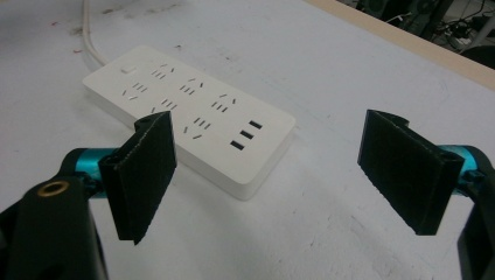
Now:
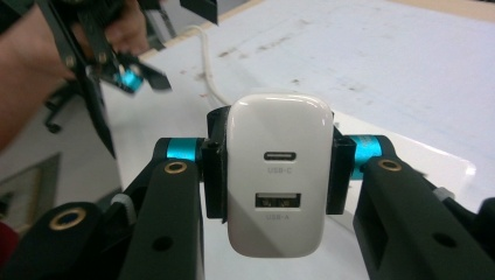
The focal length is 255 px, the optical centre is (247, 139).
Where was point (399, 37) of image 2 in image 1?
[275, 19]
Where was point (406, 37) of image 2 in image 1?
[280, 20]
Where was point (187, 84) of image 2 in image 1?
[59, 37]
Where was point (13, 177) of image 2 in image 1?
out of view
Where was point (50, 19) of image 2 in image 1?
out of view
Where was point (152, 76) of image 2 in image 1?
moved
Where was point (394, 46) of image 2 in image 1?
[269, 26]
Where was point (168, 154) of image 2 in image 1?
on the gripper
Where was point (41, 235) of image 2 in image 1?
on the gripper
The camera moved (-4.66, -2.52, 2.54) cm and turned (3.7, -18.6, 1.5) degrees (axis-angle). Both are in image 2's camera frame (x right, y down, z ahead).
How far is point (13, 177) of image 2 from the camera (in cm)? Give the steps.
Match in image 1: out of view, so can't triangulate
Depth by eye ≈ 148.7 cm
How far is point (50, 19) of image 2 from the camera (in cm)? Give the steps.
Match in image 1: out of view, so can't triangulate
Depth by eye ≈ 19.3 cm
